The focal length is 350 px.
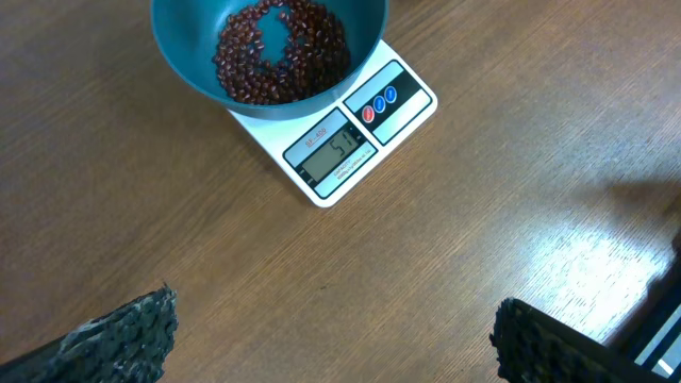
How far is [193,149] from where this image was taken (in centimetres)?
32.7

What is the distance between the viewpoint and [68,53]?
34.7 cm

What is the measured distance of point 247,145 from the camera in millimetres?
329

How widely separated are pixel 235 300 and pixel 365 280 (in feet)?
0.374

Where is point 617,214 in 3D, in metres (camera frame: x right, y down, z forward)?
(0.261, 0.021, 0.322)

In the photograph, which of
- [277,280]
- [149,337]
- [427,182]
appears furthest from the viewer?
[427,182]

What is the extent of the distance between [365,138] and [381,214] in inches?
2.77

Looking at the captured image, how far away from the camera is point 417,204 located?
32.0 cm

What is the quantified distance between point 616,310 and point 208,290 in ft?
1.186

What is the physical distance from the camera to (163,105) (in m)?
0.336

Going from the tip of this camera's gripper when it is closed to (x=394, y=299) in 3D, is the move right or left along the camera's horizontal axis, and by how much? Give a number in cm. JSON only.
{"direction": "right", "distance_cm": 4.7}

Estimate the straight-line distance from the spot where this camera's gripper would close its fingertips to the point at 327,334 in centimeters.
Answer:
21.8

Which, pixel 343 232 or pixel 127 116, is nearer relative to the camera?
pixel 343 232

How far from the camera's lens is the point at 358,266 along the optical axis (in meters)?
0.307

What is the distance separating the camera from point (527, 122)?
0.340m

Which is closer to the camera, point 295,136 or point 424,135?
point 295,136

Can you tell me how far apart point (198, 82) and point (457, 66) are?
0.813ft

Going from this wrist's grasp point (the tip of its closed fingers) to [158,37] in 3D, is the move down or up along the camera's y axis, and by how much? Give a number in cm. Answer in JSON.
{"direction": "up", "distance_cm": 13.9}

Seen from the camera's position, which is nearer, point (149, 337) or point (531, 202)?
point (149, 337)

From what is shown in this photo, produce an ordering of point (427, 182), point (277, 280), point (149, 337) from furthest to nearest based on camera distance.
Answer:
1. point (427, 182)
2. point (277, 280)
3. point (149, 337)

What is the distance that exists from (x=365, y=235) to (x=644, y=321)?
0.847 ft

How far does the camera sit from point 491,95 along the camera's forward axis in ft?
1.133

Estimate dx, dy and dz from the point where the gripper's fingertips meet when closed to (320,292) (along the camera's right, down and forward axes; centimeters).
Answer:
(-1.7, 5.3, 20.6)

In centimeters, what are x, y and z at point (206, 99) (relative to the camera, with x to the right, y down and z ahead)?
(-13.2, -9.2, 33.9)

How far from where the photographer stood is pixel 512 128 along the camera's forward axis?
338mm

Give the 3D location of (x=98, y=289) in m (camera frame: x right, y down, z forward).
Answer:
(-0.212, 0.085, 0.298)

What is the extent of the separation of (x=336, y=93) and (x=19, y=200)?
310 mm
